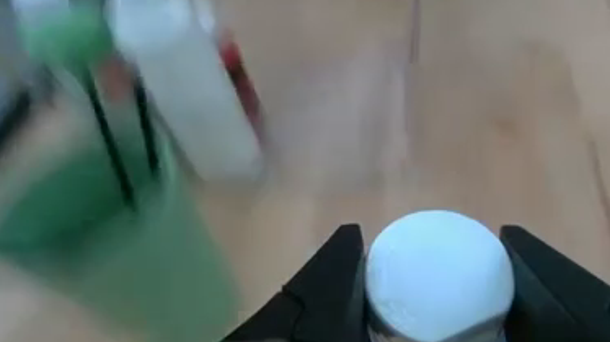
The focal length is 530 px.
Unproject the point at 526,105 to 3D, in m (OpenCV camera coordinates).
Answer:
(0.165, -0.049, 0.374)

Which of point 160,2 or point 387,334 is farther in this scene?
point 160,2

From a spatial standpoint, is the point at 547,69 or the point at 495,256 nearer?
the point at 495,256

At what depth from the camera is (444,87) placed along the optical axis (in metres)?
0.411

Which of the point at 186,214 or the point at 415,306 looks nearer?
the point at 415,306

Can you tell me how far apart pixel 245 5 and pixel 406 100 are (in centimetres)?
24.6

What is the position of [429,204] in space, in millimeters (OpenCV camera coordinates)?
(82, 22, 341)

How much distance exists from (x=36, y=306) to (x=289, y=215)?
0.173 meters

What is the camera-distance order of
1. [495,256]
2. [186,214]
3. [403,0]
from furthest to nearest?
[403,0] > [186,214] > [495,256]

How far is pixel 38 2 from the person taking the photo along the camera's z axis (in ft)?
1.075

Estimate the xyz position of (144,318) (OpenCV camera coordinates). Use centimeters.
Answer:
(-8.0, 7.5, 28.6)

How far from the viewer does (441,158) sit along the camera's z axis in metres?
0.363

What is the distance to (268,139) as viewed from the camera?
423 mm

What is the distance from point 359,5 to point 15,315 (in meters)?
0.380

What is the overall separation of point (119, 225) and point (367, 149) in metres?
0.202

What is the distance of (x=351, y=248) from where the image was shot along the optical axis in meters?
0.094

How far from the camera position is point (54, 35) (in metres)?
0.330

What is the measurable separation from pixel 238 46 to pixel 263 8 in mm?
64

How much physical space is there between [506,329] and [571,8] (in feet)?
1.419

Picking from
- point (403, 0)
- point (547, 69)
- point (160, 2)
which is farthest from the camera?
point (403, 0)

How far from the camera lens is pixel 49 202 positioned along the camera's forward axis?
0.925 feet

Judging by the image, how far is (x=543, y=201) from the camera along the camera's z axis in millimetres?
317

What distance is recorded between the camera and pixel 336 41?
0.488 m
